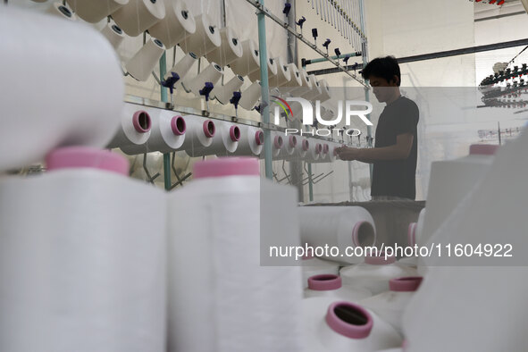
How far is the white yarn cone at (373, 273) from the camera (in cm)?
67.7
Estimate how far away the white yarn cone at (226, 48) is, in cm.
201.2
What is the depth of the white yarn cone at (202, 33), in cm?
183.3
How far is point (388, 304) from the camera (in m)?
0.519
